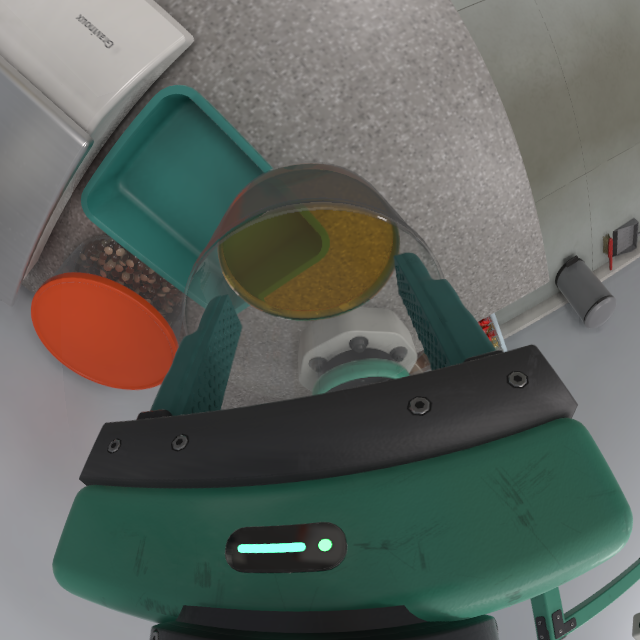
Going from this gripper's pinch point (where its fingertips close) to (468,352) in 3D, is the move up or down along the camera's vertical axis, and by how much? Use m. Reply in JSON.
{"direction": "down", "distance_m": 0.022}

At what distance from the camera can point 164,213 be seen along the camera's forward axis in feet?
1.020

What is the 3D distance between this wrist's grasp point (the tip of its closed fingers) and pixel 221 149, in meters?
0.209

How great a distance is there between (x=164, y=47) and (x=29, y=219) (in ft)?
0.565

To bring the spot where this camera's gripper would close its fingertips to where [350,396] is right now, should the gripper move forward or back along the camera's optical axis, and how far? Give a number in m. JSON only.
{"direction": "back", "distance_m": 0.087}

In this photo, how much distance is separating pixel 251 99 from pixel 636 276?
7.824ft

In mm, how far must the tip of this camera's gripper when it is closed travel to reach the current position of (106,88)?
210

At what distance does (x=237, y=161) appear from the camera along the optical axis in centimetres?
28.2

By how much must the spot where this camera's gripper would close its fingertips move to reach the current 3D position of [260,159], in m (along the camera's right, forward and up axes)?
(-0.044, 0.084, 0.113)

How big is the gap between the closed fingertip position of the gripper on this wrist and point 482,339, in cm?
8.5

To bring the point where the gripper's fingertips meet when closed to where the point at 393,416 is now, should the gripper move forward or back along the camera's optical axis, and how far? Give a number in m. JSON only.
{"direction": "back", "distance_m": 0.094}

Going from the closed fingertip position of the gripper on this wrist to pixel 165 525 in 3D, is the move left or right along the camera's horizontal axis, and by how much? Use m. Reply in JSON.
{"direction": "left", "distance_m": 0.025}

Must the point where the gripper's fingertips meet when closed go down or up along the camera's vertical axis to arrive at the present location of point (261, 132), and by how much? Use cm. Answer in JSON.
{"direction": "up", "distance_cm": 16.0}

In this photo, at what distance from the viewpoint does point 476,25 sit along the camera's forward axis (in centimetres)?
74.4

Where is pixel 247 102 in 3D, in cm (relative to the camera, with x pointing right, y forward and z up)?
(-6.4, 24.4, 19.3)

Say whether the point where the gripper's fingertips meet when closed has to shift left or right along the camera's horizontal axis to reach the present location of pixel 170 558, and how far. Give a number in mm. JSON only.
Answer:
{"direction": "left", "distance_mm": 22}

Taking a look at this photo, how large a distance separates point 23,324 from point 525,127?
5.473 ft

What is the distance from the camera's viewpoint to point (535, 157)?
3.693 ft

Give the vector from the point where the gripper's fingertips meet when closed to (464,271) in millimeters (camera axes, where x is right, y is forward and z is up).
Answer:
(195, 254, 52)

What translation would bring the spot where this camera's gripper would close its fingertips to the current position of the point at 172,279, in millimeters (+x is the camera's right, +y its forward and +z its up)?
(-147, 160, 28)
